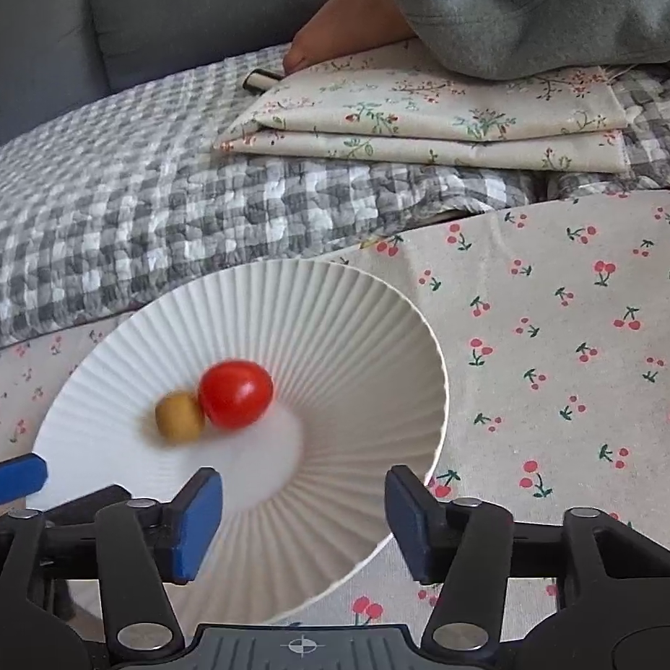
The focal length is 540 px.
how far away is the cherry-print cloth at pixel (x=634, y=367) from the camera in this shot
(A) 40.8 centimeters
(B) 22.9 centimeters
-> B
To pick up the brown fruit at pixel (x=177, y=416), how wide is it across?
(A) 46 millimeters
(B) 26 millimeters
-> B
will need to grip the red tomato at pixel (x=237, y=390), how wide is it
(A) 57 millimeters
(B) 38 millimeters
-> B
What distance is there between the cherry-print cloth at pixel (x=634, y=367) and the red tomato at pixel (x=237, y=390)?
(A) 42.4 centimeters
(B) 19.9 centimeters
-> B
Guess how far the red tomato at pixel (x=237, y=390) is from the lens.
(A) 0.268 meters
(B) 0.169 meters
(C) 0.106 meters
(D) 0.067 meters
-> A
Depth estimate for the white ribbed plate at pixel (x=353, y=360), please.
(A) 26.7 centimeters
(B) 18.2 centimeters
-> A
